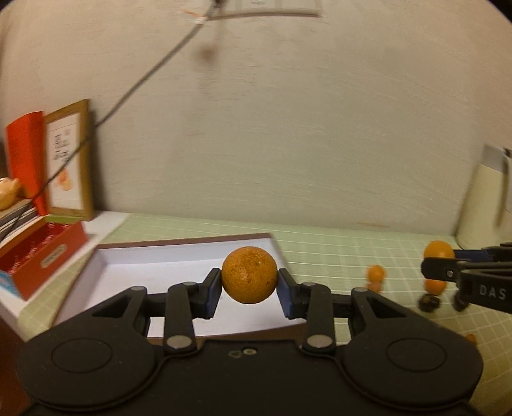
Input: How wide is the large orange at (249, 270), so I know how far to open the claw?
a) 2.0cm b) 3.3cm c) 1.2cm
Output: b)
